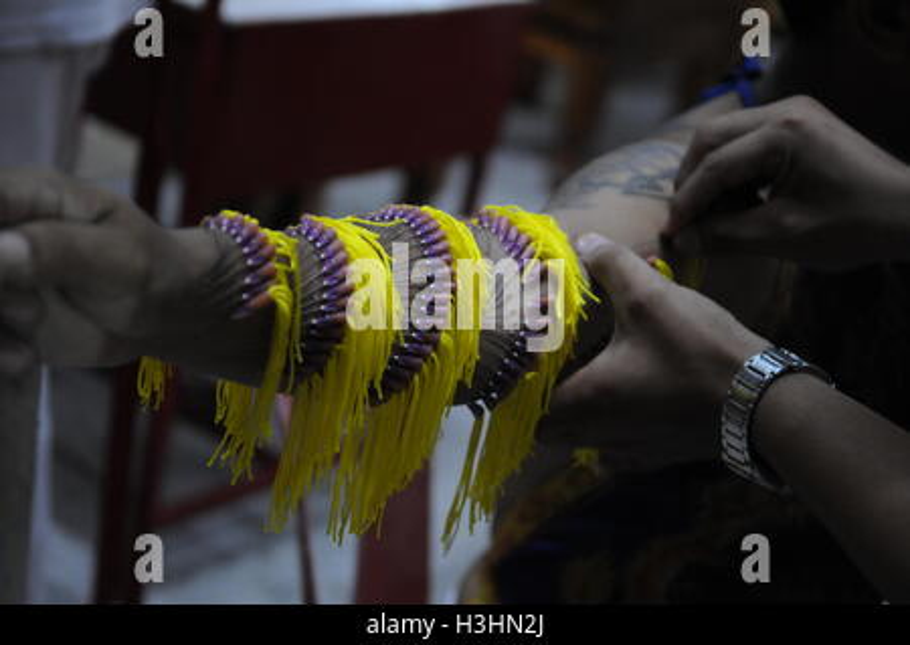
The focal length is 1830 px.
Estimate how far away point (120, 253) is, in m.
0.780
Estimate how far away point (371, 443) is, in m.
0.902
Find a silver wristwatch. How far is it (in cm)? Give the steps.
Location: (747, 405)
Edge pixels: (737, 474), (775, 348)
Apparent span = √((775 - 737)² + (474 - 348)²) = 132 px
Real span ≈ 6.3 cm
Depth = focal length · real span / apparent span = 1830 · 6.3 / 132 = 87.3 cm
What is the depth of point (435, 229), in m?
0.917
